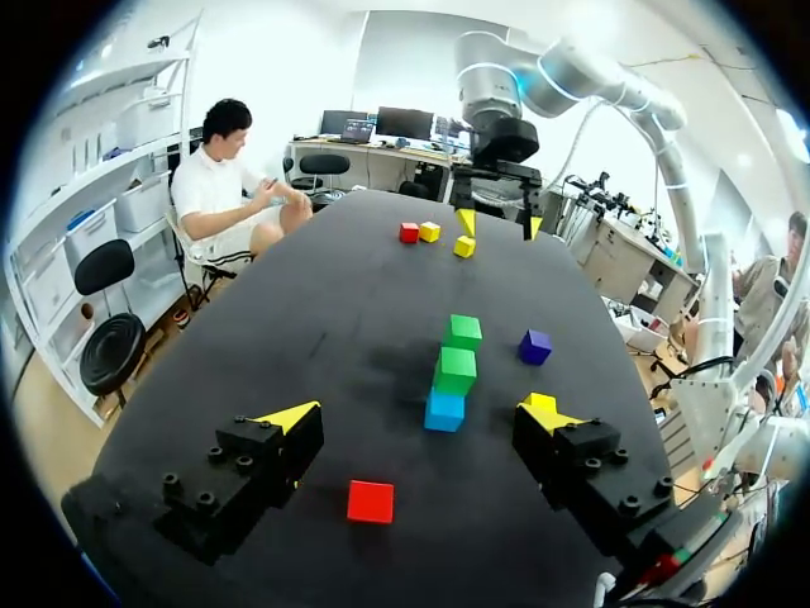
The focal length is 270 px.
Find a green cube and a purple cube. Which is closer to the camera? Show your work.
Green cube: at (453, 376), depth ≈ 21.6 cm
Purple cube: at (535, 345), depth ≈ 30.5 cm
Depths: 21.6 < 30.5
Closer: green cube
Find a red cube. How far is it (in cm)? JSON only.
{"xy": [370, 499], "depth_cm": 14.9}
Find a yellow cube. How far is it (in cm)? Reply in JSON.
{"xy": [428, 231], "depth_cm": 52.6}
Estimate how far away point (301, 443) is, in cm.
8.3
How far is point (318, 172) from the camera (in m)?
1.41
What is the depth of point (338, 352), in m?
0.28
